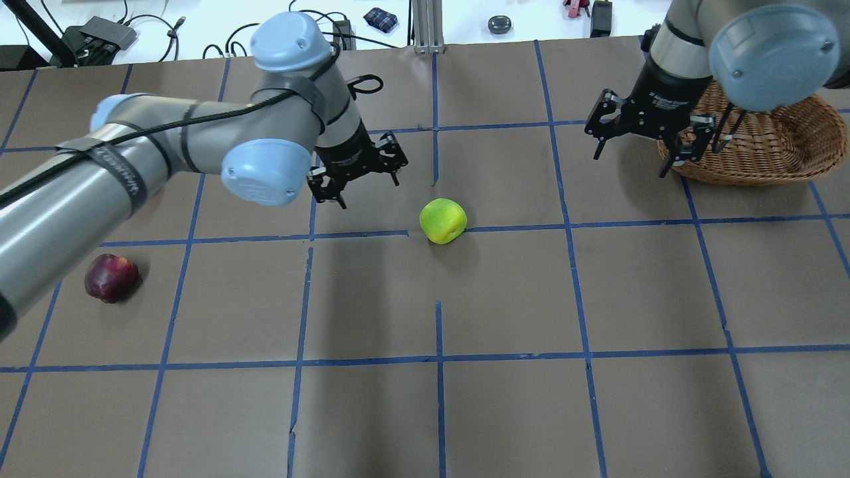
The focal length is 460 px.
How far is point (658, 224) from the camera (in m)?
0.86
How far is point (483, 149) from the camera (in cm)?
95.2
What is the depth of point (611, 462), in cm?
71.1
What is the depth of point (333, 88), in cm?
48.1
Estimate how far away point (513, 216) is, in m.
0.89
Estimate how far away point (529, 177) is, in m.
0.92
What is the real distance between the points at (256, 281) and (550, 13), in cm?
98.7
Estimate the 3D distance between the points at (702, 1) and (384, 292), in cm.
61.3
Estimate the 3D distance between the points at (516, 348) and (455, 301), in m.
0.13
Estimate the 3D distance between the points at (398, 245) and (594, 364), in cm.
39.9
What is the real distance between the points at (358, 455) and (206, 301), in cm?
39.2
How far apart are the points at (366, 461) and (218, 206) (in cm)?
56.8
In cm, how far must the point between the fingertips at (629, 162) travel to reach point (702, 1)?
24.6
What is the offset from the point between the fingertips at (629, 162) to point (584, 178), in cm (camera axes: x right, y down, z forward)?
2.0, -0.9, 25.0
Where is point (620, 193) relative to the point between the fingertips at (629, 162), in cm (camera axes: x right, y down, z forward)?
8.6, 2.1, 23.5
